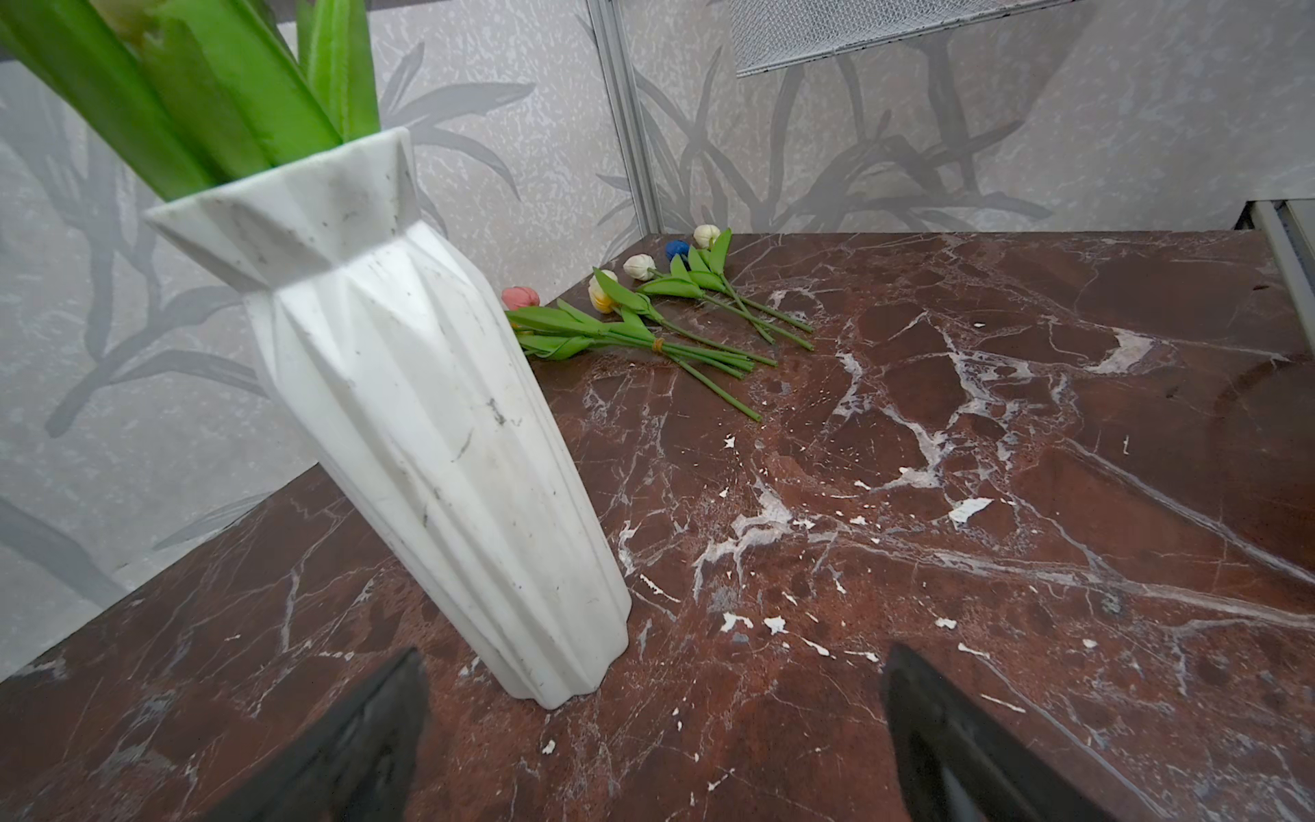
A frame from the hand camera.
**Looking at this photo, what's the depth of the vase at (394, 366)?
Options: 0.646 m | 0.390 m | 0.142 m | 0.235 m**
0.142 m

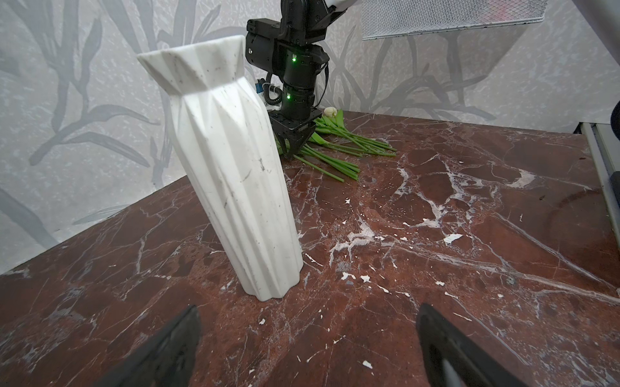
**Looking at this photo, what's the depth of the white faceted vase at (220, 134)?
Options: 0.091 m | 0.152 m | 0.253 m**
0.152 m

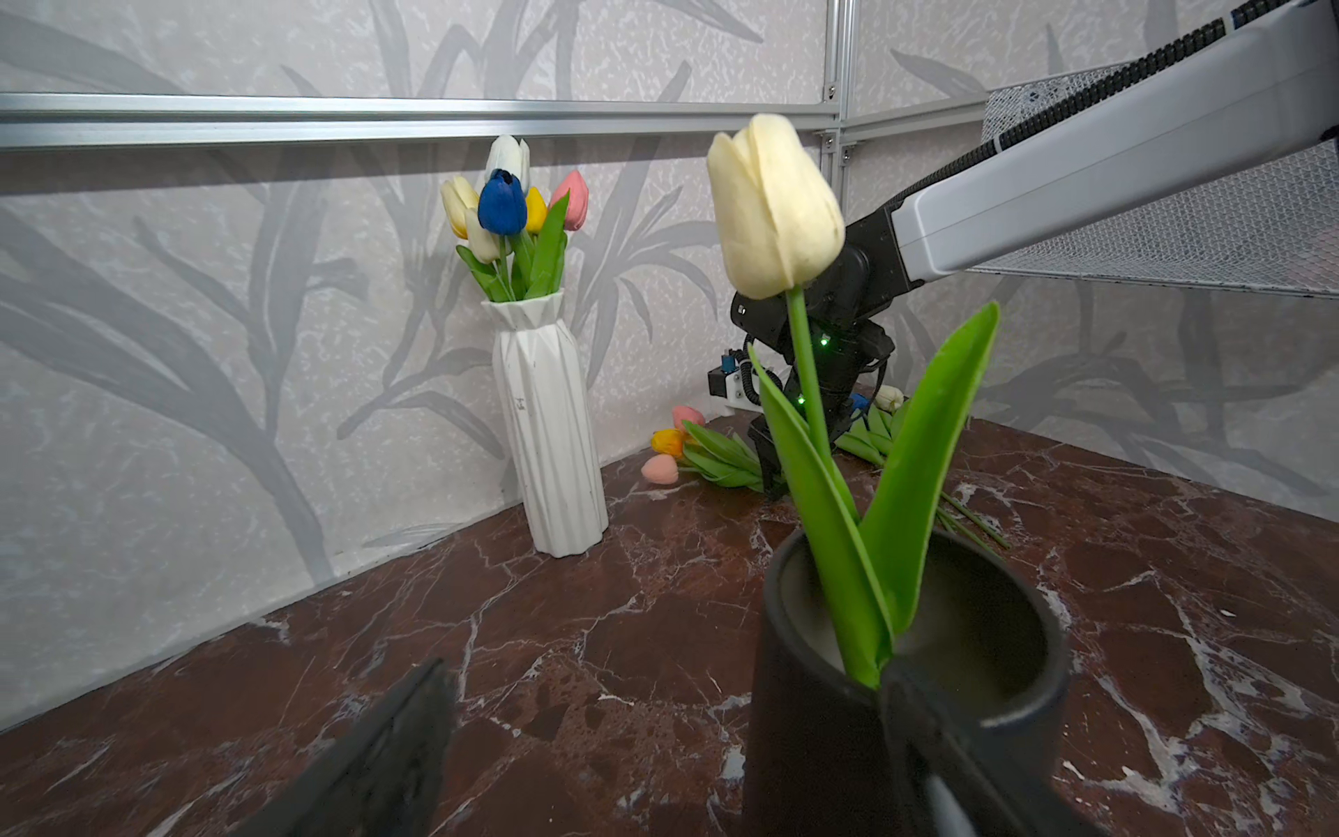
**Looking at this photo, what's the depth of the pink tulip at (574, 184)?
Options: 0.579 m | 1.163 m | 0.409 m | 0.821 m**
0.409 m

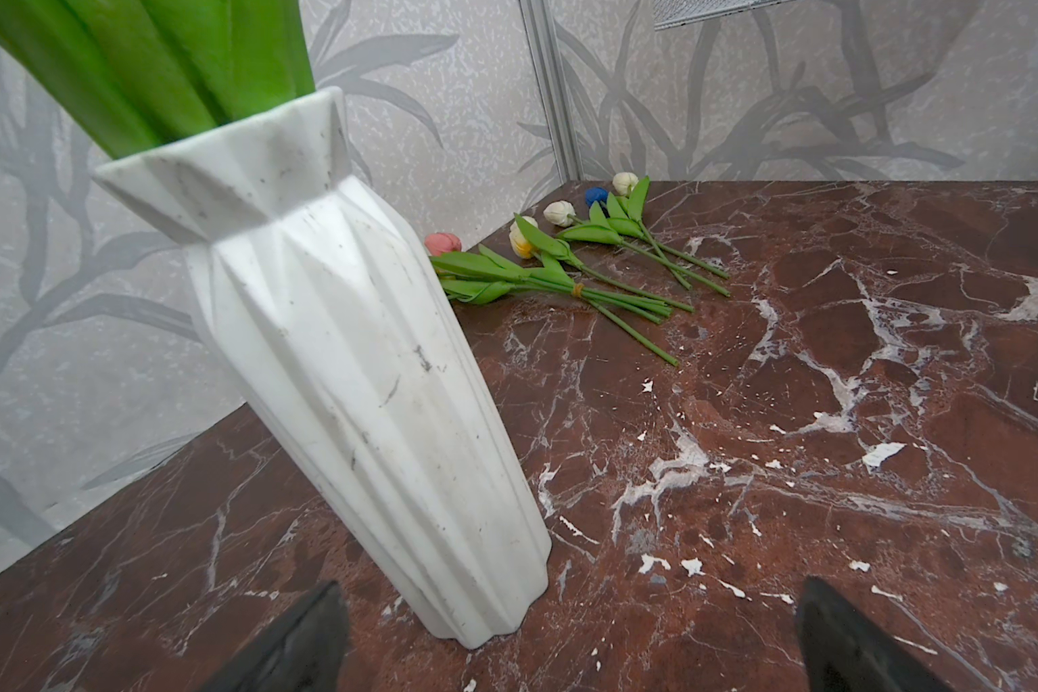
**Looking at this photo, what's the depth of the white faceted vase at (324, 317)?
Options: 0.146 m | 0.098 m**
0.146 m

